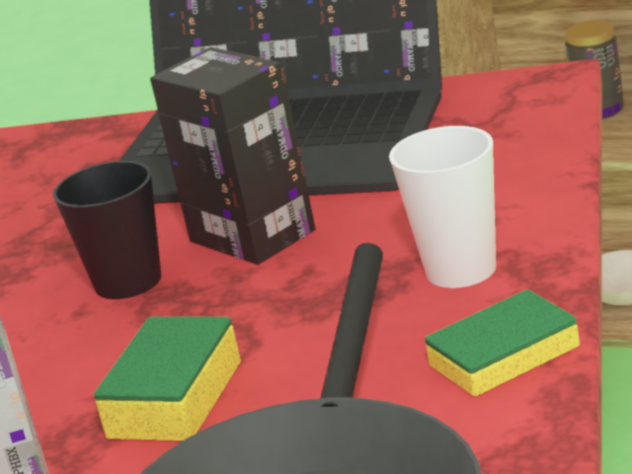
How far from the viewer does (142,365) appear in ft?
4.259

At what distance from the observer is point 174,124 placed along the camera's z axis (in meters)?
1.490

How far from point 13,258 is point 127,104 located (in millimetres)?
2594

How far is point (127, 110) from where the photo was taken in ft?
13.545

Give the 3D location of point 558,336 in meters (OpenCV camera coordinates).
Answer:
(0.175, 0.072, 1.273)

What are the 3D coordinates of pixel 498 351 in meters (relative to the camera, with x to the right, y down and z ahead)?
(0.130, 0.081, 1.255)

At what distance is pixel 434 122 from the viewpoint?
1.687m

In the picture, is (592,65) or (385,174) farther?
(592,65)

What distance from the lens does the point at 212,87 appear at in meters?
1.438

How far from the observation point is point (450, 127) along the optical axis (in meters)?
1.405

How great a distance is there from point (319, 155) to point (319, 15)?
7.37 inches

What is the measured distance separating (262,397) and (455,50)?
150.8cm

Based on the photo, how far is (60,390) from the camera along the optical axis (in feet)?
4.495

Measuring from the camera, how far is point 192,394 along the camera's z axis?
1270mm

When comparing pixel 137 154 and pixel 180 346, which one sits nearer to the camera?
pixel 180 346

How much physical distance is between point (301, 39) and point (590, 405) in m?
0.663

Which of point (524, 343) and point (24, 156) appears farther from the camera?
point (24, 156)
